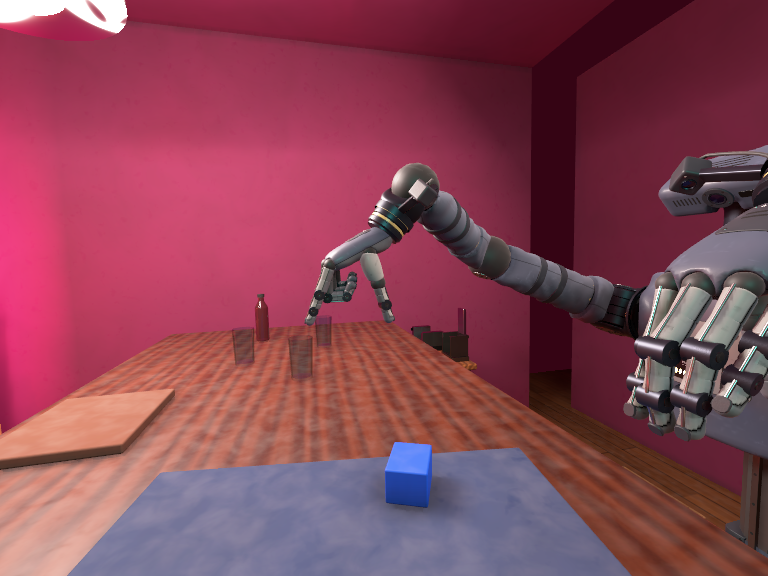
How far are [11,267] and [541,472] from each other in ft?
10.178

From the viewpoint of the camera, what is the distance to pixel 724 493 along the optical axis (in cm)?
221.3

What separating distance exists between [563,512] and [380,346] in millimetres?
1081

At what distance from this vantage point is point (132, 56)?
2.320 m

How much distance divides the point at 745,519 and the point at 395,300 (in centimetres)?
226.5

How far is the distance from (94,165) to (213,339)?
1.571 metres

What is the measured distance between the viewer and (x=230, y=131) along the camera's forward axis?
2489 mm

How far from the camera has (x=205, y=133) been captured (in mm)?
2453

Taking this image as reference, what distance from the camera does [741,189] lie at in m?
0.538

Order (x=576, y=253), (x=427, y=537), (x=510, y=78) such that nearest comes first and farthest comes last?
(x=427, y=537), (x=510, y=78), (x=576, y=253)

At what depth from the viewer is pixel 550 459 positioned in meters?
0.653

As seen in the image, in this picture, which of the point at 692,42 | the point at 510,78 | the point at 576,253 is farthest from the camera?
the point at 576,253

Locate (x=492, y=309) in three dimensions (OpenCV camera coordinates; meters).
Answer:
(0.929, 0.184, 3.075)

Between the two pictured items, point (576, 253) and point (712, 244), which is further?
point (576, 253)

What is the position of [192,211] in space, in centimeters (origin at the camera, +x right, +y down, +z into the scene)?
(-131.6, -52.6, 246.9)

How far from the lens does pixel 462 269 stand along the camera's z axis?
2.982 m

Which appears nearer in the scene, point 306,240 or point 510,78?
point 306,240

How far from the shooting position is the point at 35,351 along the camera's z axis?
2.310 meters

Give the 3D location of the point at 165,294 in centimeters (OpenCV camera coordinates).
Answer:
(-149.9, 4.5, 246.6)

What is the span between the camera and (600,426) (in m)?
3.110

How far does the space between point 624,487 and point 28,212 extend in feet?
10.494

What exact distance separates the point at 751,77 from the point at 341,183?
8.303ft

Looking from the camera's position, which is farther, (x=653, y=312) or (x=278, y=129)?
(x=278, y=129)
